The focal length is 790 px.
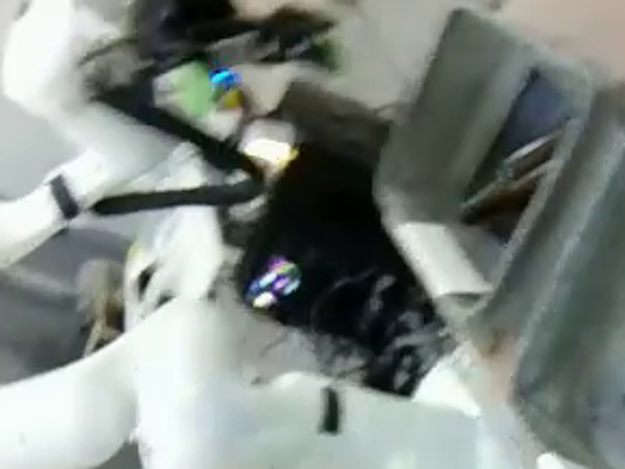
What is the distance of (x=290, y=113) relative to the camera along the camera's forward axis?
1951 millimetres

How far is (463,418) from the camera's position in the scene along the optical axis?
2.903 ft

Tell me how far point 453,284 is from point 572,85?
210 millimetres

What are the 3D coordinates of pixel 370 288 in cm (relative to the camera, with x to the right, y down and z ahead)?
(19.3, 17.7, 259.1)

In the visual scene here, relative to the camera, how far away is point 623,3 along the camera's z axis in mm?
695

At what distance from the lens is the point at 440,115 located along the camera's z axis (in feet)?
2.588

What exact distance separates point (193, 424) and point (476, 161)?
39.5cm

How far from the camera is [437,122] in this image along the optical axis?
2.596ft

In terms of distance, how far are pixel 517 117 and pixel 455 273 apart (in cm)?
18.9

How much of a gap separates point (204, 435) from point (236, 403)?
48 millimetres

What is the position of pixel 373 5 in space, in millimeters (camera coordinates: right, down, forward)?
(136, -528, 1750)

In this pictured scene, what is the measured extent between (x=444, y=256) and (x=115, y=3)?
367mm

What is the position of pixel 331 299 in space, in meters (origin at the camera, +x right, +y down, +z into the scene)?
(0.064, 0.214, 2.596)

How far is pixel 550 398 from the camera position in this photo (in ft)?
1.690

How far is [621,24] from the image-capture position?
2.264ft

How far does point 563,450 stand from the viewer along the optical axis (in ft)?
1.585

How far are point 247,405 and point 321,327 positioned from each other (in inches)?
72.96

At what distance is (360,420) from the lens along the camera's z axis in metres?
0.853
